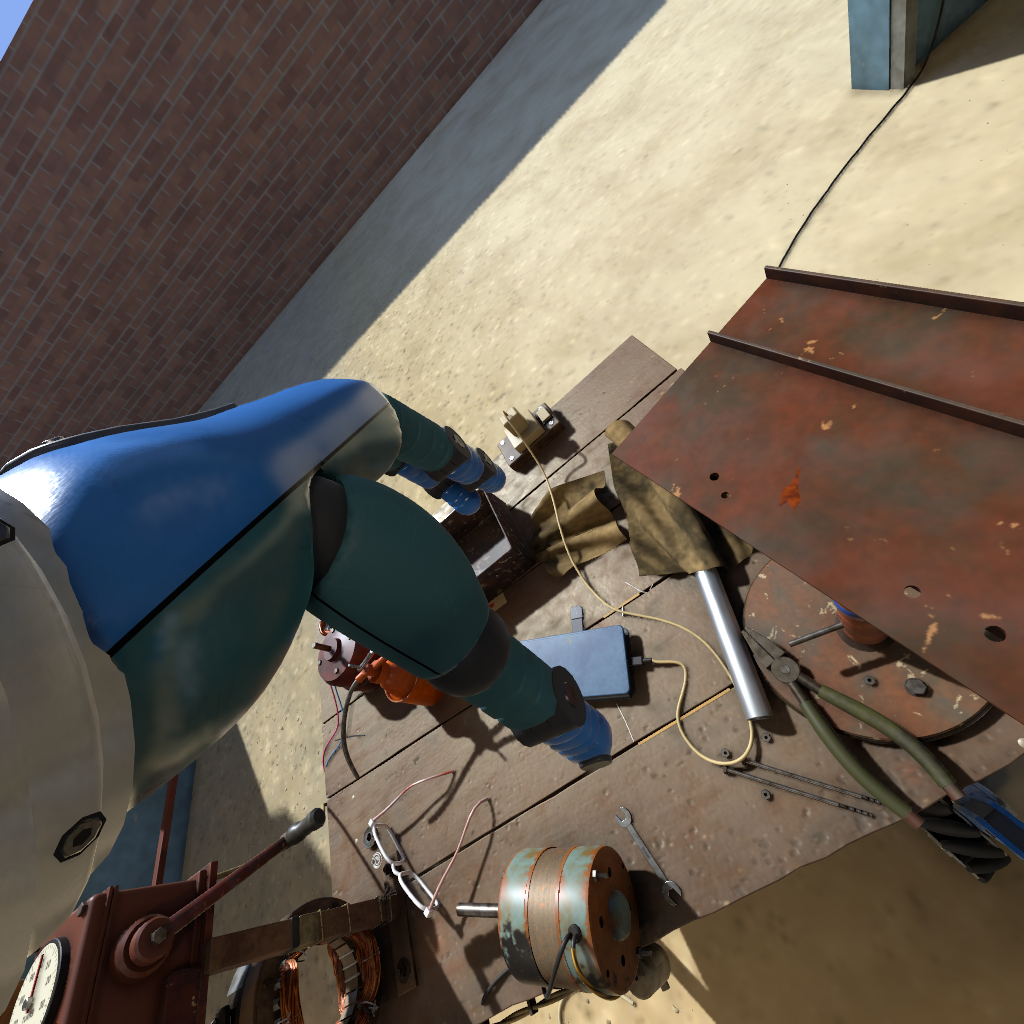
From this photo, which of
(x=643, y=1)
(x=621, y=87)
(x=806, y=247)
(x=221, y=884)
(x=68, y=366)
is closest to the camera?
(x=221, y=884)

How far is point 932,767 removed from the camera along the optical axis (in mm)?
359

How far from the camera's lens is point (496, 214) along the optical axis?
9.896 ft

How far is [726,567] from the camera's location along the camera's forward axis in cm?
52.4

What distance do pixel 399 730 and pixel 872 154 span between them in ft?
7.14

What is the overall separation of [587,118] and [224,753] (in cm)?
416.4

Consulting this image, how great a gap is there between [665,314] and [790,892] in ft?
5.63

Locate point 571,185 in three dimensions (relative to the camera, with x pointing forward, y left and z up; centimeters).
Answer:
(257.6, -34.1, 186.9)

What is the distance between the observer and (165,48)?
3.93 meters

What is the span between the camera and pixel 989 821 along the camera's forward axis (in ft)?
2.06

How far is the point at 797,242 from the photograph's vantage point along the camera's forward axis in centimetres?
150.1

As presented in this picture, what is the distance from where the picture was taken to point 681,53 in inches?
97.26

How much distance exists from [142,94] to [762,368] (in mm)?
6289

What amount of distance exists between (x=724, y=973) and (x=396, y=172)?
652.8cm

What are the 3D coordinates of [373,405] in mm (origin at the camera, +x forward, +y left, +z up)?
(117, 36, 28)

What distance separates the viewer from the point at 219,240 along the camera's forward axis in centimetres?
491.7

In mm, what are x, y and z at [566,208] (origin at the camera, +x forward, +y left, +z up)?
(2500, -303, 1686)

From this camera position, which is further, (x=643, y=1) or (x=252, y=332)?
(x=252, y=332)

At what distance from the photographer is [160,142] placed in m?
4.29

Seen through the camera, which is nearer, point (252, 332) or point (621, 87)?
point (621, 87)

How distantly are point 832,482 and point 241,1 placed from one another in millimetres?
6253

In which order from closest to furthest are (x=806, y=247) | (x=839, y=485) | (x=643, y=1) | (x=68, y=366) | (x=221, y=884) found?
(x=839, y=485) → (x=221, y=884) → (x=806, y=247) → (x=643, y=1) → (x=68, y=366)
